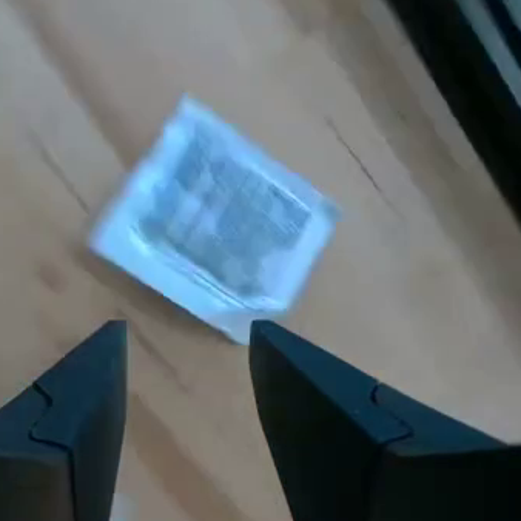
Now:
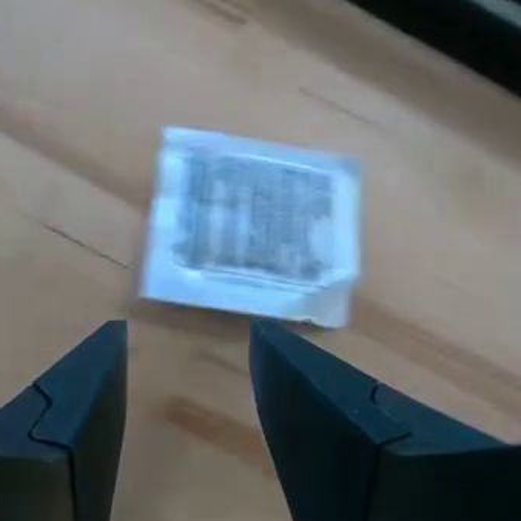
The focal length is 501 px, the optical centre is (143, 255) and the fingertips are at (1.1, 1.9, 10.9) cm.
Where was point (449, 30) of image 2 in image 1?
[490, 128]
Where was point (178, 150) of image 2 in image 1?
[186, 126]
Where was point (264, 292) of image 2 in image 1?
[200, 291]
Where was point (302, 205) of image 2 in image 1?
[270, 230]
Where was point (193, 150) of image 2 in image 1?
[200, 133]
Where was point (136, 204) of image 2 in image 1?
[123, 158]
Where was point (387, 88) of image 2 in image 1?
[405, 158]
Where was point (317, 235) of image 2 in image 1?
[269, 261]
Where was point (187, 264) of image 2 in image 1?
[143, 236]
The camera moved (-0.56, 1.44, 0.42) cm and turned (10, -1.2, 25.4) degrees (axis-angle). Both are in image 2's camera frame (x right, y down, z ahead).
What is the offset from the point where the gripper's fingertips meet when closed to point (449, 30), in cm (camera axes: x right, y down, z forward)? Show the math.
In image 1: (490, 128)
Lens distortion: small
With the camera's turn undone = (490, 128) rotated by (-10, 1.2, -25.4) degrees = (420, 82)
Disparity in y = 82 - 30 = 52 px
Pixels from centre = 82 - 255 = -173 px
Depth = (focal length · move down - pixels from centre · move ahead) / disparity = (501 · 1.44 - (-173) · 0.42) / 52 = (721.44 - (-72.66)) / 52 = 794.1 / 52 = 15.3 cm
Right of the camera ≈ 9.5 cm
Down from the camera ≈ -7.0 cm
From the fingertips = (right, down, depth) - fingertips = (9.5, -7.0, 15.3) - (1.1, 1.9, 10.9) = (8.4, -8.9, 4.4) cm
Would the fingertips close on that exact spot? no
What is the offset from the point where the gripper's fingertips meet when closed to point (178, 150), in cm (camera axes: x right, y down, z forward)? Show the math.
In image 1: (186, 126)
Lens distortion: small
With the camera's turn undone = (186, 126) rotated by (-10, 1.2, -25.4) degrees = (156, 205)
Disparity in y = 205 - 150 = 55 px
Pixels from centre = 205 - 255 = -50 px
Depth = (focal length · move down - pixels from centre · move ahead) / disparity = (501 · 1.44 - (-50) · 0.42) / 55 = (721.44 - (-21)) / 55 = 742.44 / 55 = 13.5 cm
Right of the camera = (x - centre x) · depth / focal length = (178 - 143) · 13.5 / 501 = 0.9 cm
Down from the camera = (y - centre y) · depth / focal length = (150 - 255) · 13.5 / 501 = -2.8 cm
From the fingertips = (right, down, depth) - fingertips = (0.9, -2.8, 13.5) - (1.1, 1.9, 10.9) = (-0.2, -4.7, 2.6) cm
Would the fingertips close on that exact spot? no
